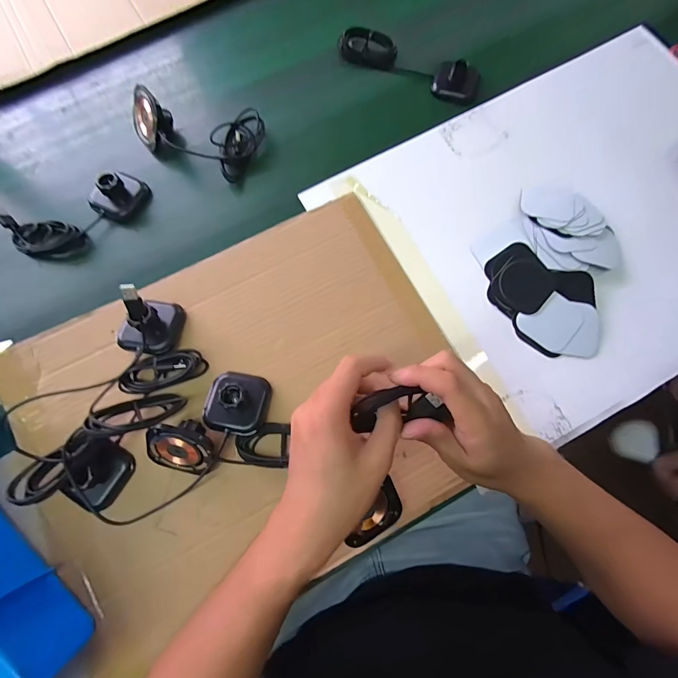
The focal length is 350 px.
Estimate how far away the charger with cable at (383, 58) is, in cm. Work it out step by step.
Edges: (338, 42), (479, 89)
True size ≈ 19.8 cm
Size in pixels = √((479 - 338)² + (89 - 42)²) = 149 px
Distance from the camera = focal length × true size / size in pixels = 350 × 19.8 / 149 = 46.5 cm
